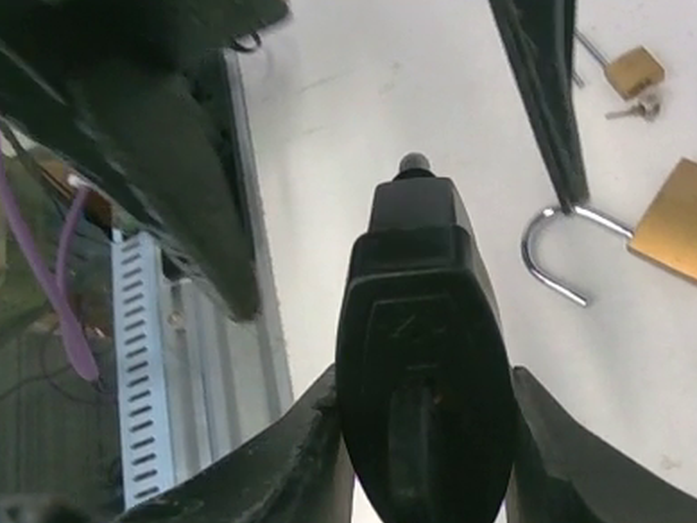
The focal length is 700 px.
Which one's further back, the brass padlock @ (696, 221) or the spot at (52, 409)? The spot at (52, 409)
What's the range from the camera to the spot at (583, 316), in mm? 398 mm
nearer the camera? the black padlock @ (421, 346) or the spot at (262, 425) The black padlock @ (421, 346)
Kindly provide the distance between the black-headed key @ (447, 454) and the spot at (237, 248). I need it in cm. 10.7 cm
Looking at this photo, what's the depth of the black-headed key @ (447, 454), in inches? 4.5 in
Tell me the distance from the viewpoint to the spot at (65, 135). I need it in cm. 16.7 cm
